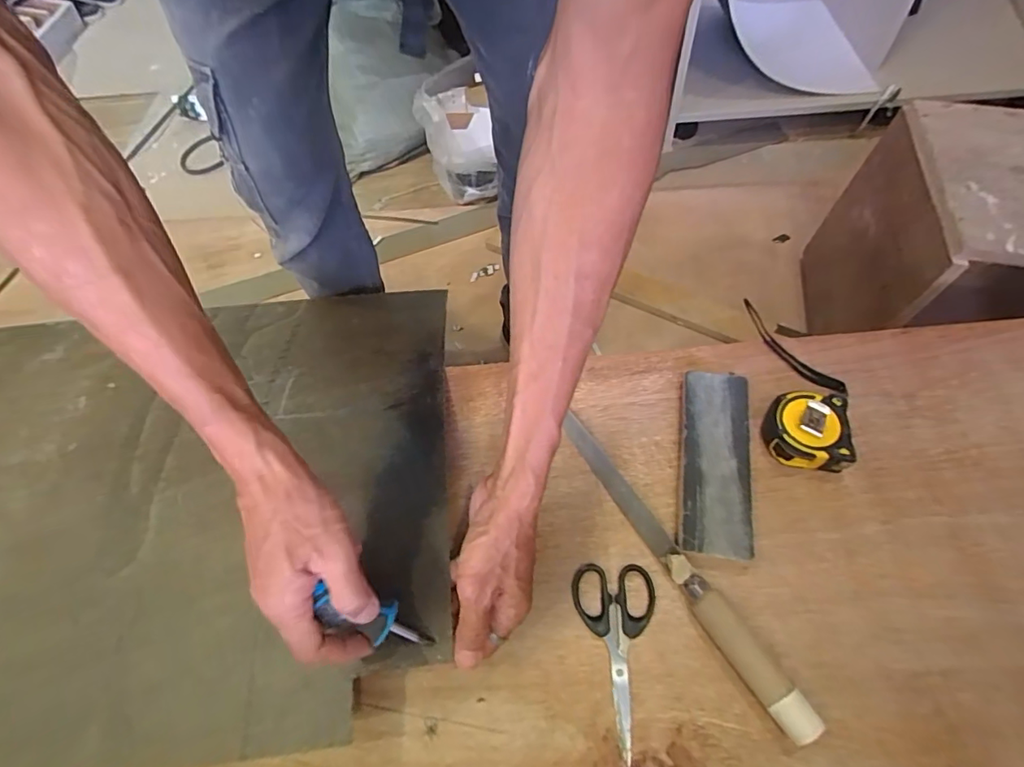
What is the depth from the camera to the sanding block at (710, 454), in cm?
45.8
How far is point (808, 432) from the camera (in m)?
0.44
